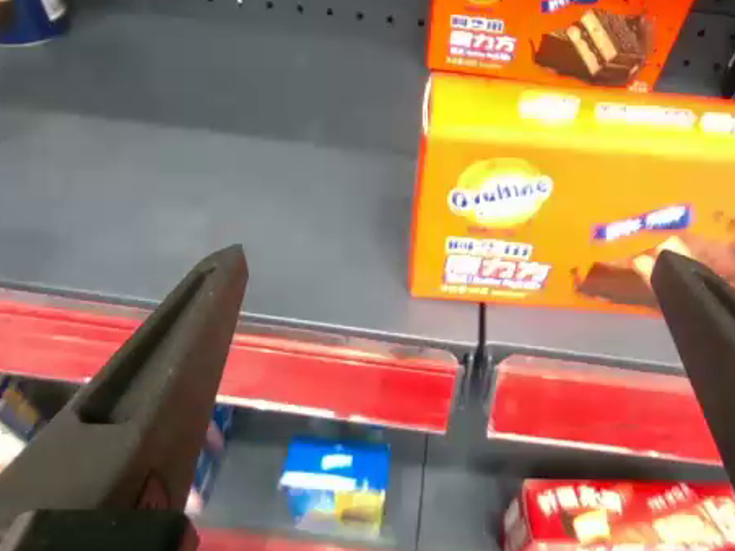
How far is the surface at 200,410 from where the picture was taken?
9.9 cm
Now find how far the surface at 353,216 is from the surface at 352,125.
9.0 cm
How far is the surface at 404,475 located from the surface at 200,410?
57.6 cm
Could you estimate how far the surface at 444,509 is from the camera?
61.0 cm
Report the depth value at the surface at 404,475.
63.0 cm
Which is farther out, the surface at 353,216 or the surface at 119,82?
the surface at 119,82
